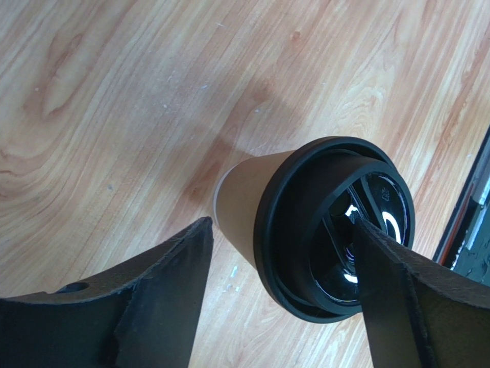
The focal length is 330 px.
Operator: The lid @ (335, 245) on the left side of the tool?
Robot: No.
